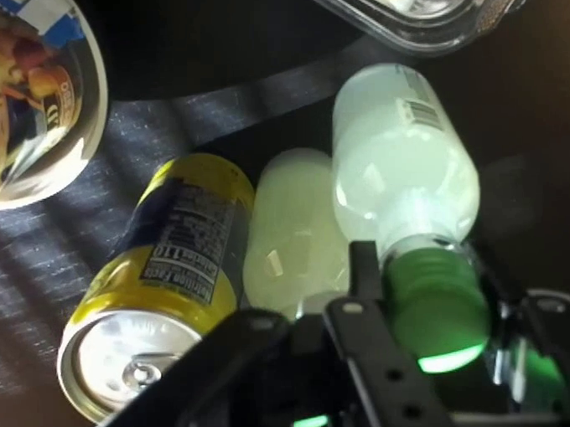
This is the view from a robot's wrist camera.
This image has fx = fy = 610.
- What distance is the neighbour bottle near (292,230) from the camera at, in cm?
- The neighbour bottle near (292,230) sits about 25.1 cm away.
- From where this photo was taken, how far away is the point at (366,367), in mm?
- It's roughly 99 mm from the lens.
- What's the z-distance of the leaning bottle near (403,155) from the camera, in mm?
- Maybe 188 mm.
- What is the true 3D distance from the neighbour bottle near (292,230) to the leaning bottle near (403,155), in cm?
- It's about 7.6 cm.
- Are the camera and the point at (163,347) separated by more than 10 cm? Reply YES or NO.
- YES
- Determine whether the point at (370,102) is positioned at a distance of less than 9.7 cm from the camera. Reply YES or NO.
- NO
